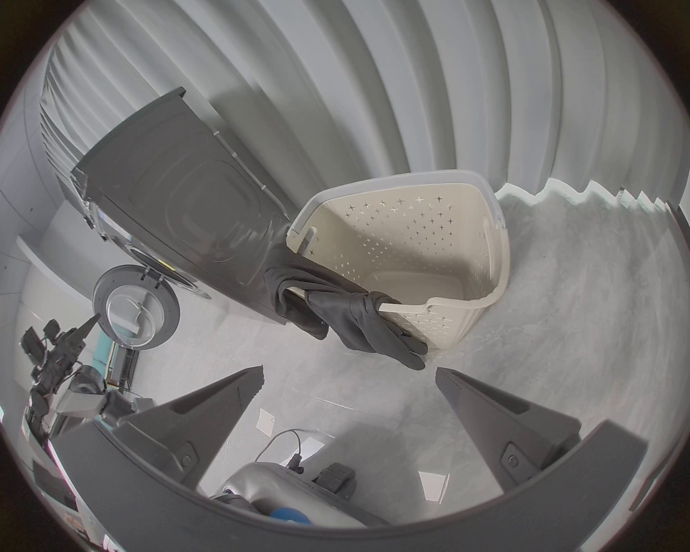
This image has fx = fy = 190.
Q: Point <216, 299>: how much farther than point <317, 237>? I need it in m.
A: 0.179 m
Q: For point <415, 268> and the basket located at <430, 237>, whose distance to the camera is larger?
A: Point <415, 268>
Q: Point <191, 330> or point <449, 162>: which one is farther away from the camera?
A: Point <191, 330>
